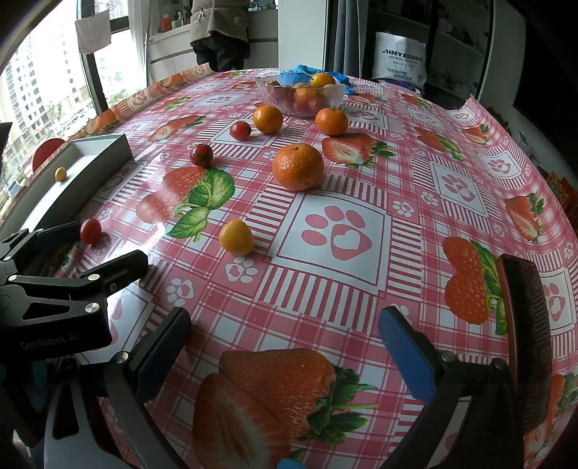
the point at 192,90 vs the point at 197,304 farther: The point at 192,90
depth of the point at 242,217: 15.7 cm
3D dist the point at 242,217 to the point at 197,304: 7.0 cm
the point at 427,320 depth (from camera): 11.0 cm
more distant of the point at 332,119 / the point at 268,351: The point at 332,119
direct distance the point at 427,320–the point at 268,351: 9.6 cm
camera depth of the point at 383,292: 12.2 cm
